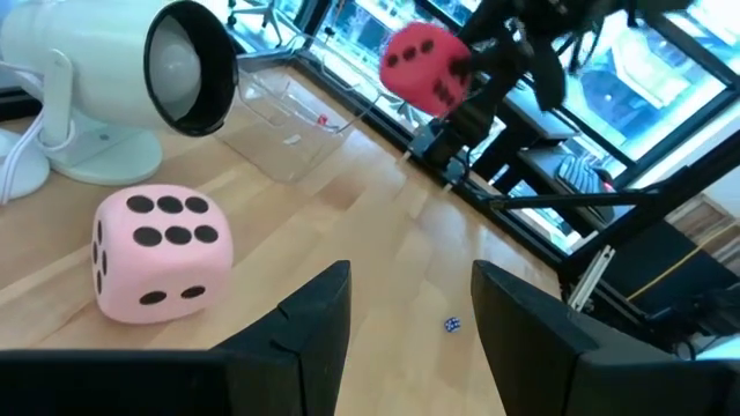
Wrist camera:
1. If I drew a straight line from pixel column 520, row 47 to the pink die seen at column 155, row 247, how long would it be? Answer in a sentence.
The segment joining pixel column 520, row 47 and the pink die seen at column 155, row 247 has a length of 399 mm.
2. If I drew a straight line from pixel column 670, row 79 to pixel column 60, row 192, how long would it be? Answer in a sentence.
The segment joining pixel column 670, row 79 and pixel column 60, row 192 has a length of 3967 mm.
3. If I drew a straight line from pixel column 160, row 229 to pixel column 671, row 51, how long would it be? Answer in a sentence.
The segment joining pixel column 160, row 229 and pixel column 671, row 51 has a length of 3898 mm.
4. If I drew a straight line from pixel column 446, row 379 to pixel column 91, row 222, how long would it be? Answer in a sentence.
The segment joining pixel column 446, row 379 and pixel column 91, row 222 has a length of 436 mm.
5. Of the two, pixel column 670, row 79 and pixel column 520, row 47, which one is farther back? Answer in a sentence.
Of pixel column 670, row 79 and pixel column 520, row 47, the camera is farther from pixel column 670, row 79.
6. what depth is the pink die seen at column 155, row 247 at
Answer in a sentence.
The range from the camera to the pink die seen at column 155, row 247 is 271 mm.
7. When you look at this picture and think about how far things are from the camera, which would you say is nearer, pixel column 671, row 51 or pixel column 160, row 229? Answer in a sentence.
For pixel column 671, row 51 versus pixel column 160, row 229, closer to the camera is pixel column 160, row 229.
